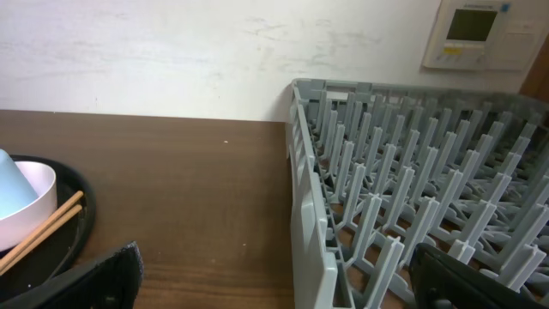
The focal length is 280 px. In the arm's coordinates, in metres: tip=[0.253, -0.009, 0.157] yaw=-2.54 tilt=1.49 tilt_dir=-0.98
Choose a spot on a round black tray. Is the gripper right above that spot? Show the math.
Round black tray: at (52, 257)
Going straight down, the gripper lands: below the picture
Error right in the picture ≈ -0.216 m
Error up in the picture ≈ 0.127 m
Picture right, in the arm's axes = (cos(yaw), sin(yaw)) = (cos(-2.54), sin(-2.54)) = (-0.824, -0.566)
Picture up, in the arm's axes = (-sin(yaw), cos(yaw)) = (0.566, -0.824)
Move = error right × picture right + error up × picture up = -0.216 × (-0.824, -0.566) + 0.127 × (0.566, -0.824) = (0.250, 0.018) m
New position = tip + move = (0.253, -0.009) + (0.250, 0.018) = (0.503, 0.009) m
Length of the move = √(0.250² + 0.018²) = 0.251 m
Lined up (within 0.02 m)? 0.251 ≥ 0.02, so no
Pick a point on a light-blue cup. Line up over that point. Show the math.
Light-blue cup: at (18, 193)
Going straight down, the gripper lands: below the picture
Error right in the picture ≈ -0.263 m
Error up in the picture ≈ 0.168 m
Picture right, in the arm's axes = (cos(yaw), sin(yaw)) = (cos(-2.54), sin(-2.54)) = (-0.824, -0.566)
Picture up, in the arm's axes = (-sin(yaw), cos(yaw)) = (0.566, -0.824)
Move = error right × picture right + error up × picture up = -0.263 × (-0.824, -0.566) + 0.168 × (0.566, -0.824) = (0.312, 0.010) m
New position = tip + move = (0.253, -0.009) + (0.312, 0.010) = (0.565, 0.001) m
Length of the move = √(0.312² + 0.010²) = 0.312 m
Lined up already (within 0.02 m)? 0.312 ≥ 0.02, so no
